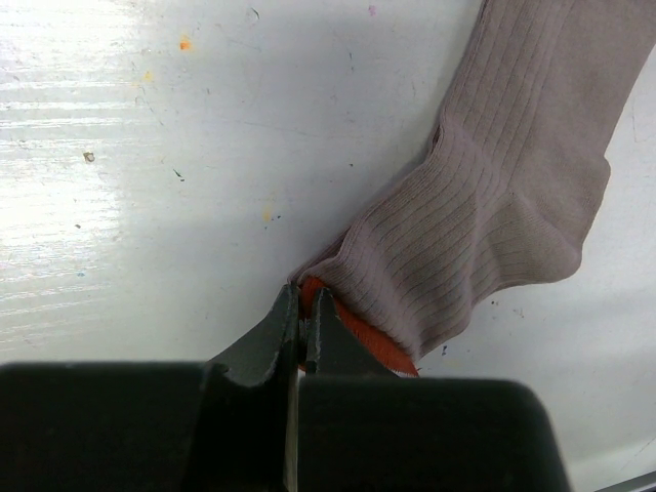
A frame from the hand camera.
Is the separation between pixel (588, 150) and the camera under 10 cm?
no
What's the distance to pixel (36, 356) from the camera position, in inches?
Approximately 5.5 in.
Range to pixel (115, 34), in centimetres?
The camera is 10.8 cm from pixel (115, 34).
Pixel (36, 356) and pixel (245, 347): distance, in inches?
About 3.9 in apart.
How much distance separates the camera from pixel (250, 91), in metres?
Somewhere near 0.124 m.
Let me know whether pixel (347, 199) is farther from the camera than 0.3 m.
no
